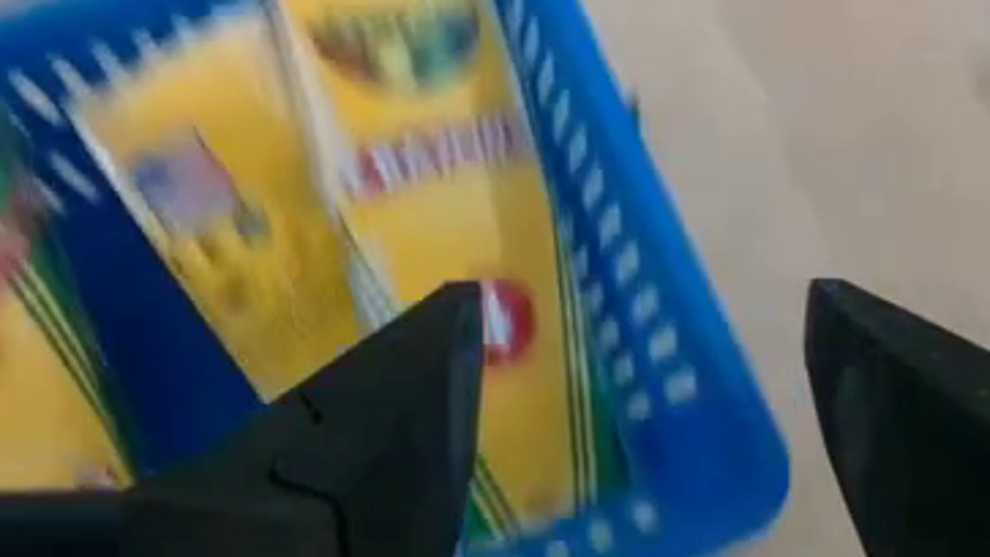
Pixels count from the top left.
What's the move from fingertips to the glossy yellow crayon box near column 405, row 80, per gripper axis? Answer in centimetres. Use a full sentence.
In the tool frame, the glossy yellow crayon box near column 405, row 80 is offset from the fingertips by 4 cm left, 2 cm up and 5 cm forward.
